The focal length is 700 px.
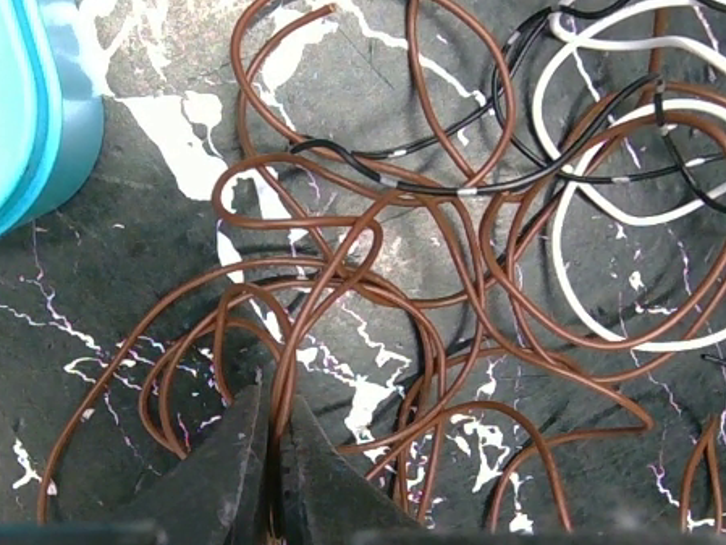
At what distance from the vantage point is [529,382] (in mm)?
179

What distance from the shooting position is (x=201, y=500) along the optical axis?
3.26 inches

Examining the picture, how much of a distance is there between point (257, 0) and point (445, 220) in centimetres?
6.2

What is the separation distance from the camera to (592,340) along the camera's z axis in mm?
176

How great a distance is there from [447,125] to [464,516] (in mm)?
99

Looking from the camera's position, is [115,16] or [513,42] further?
[513,42]

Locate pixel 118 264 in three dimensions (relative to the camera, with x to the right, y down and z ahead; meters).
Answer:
(-0.054, -0.002, 0.150)

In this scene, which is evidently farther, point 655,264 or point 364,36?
point 655,264

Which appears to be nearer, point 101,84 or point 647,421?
point 101,84

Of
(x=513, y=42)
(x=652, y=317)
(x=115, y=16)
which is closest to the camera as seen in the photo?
(x=115, y=16)

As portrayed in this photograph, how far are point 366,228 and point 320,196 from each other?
13 millimetres

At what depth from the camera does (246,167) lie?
0.15 meters

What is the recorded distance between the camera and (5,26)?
86 millimetres

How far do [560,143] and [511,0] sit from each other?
0.109ft

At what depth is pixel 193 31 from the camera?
14.5 centimetres

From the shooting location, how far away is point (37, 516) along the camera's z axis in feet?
0.51

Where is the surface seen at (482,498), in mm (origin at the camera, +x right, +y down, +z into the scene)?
(31, 59, 182)

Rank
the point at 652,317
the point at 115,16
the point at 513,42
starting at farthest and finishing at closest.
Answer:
the point at 652,317 > the point at 513,42 > the point at 115,16

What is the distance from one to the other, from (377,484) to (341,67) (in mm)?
100

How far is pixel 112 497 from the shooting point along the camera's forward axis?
159 millimetres

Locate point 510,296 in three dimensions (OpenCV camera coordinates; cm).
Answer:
(3.5, 0.6, 17.3)

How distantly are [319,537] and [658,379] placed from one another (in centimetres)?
14.0

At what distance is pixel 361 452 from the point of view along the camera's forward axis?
16.9cm
